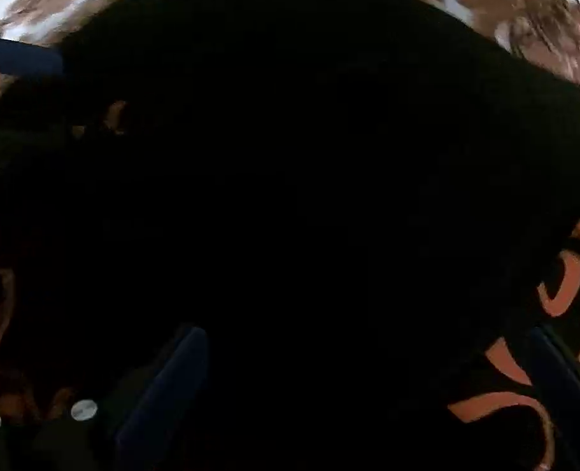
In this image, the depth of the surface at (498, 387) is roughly 156 mm.
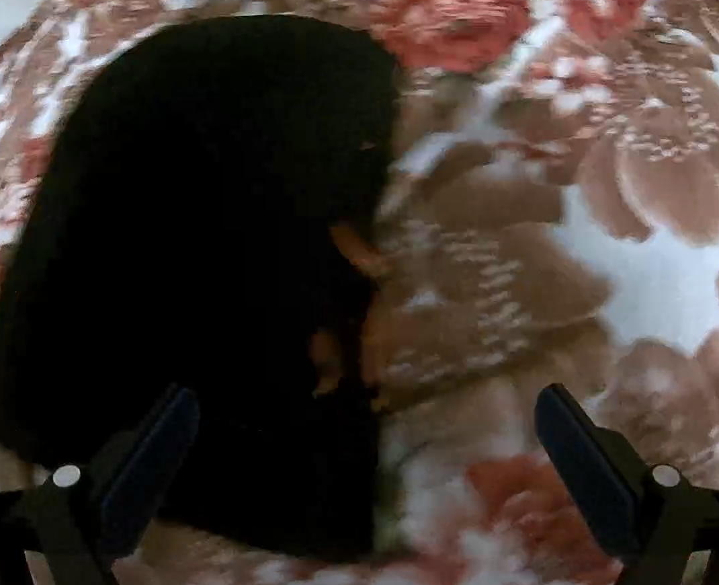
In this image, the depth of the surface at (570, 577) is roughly 165 mm.
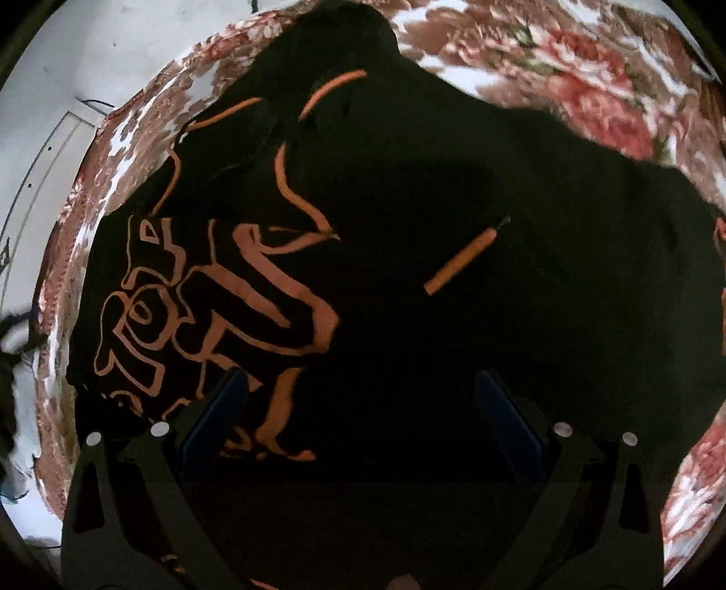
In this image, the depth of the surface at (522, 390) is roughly 118 mm.
